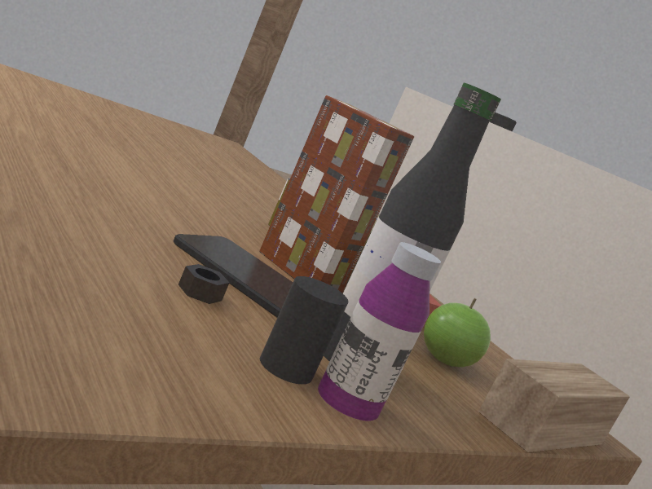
What distance is the block @ 552,405 from the camera at? Round it. Tell me briefly. The camera is 21 inches from the block @ 552,405.
What distance is the box @ 335,193 from the camera at? Round it. Tell me briefly. The camera is 27 inches from the box @ 335,193.
What distance is the cylinder @ 303,330 from the camera at? Round it. Tell me briefly. The camera is 19 inches from the cylinder @ 303,330.
What distance is the phone @ 239,269 from the camera at? Round it. Tell me briefly. The camera is 25 inches from the phone @ 239,269.
What distance is the spot at pixel 60,445 from the camera at? Round it. Tell me briefly. The camera is 13 inches from the spot at pixel 60,445.
What distance is the spot at pixel 489,282 from the camera at? Round it. Tell me briefly. The camera is 49 inches from the spot at pixel 489,282.
how far the spot at pixel 231,222 from the phone @ 239,269
Round it. Tell me briefly. Roughly 7 inches in a straight line.
Find the distance between the spot at pixel 460,316 and the camera. Round it. Tell me briefly. Depth: 25 inches.
